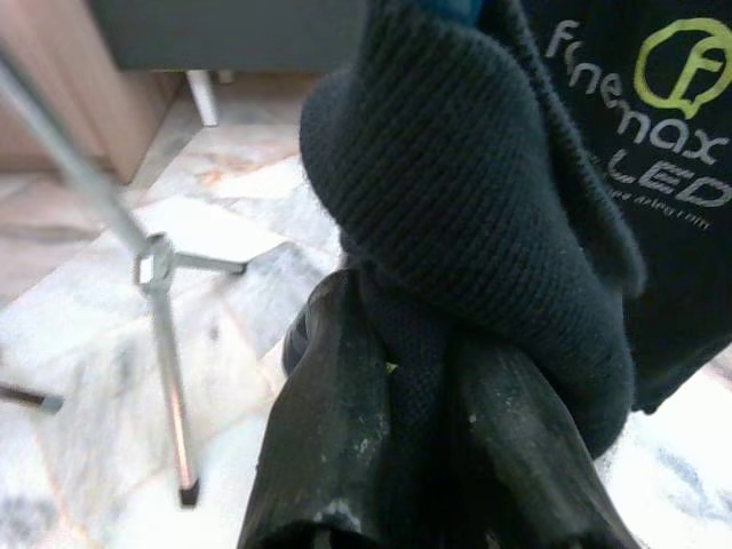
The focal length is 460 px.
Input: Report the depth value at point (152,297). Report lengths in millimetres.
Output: About 566 mm.
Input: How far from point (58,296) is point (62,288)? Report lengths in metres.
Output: About 0.019 m.
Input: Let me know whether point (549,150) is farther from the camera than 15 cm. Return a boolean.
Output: False
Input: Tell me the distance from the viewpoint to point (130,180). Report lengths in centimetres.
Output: About 110.4 cm.
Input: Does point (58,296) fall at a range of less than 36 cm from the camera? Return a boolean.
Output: False
